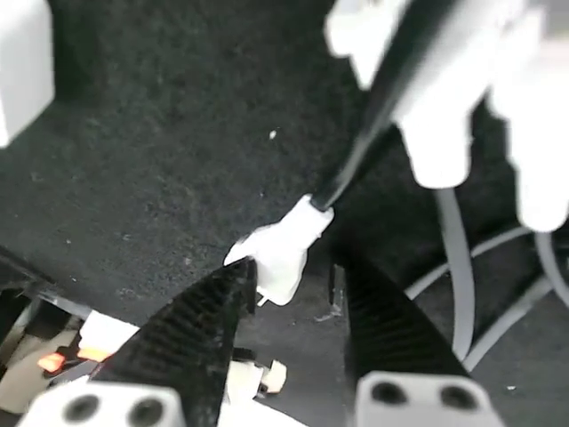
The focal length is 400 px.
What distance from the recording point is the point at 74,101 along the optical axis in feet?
0.337

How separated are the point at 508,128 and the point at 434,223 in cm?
3.3

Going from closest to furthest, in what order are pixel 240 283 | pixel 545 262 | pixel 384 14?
pixel 384 14 → pixel 545 262 → pixel 240 283

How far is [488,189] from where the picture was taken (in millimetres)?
87

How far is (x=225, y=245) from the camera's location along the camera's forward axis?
0.138 m

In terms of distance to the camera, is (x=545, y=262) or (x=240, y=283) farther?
(x=240, y=283)

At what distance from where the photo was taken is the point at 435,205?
96 millimetres

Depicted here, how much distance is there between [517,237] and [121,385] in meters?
0.093

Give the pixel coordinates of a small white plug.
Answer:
(284, 253)

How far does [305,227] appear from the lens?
0.113 metres

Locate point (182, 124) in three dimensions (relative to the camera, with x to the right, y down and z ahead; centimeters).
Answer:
(-2.4, -2.1, 9.9)

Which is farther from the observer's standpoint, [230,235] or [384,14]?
[230,235]

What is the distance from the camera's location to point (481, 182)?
8.6cm

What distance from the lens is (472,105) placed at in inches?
2.86

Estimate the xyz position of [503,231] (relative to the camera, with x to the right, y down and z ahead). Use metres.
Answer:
(0.052, 0.005, 0.095)

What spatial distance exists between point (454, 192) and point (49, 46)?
0.313 ft

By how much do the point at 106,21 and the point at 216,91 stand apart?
0.083 feet

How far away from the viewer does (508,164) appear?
8.1 centimetres
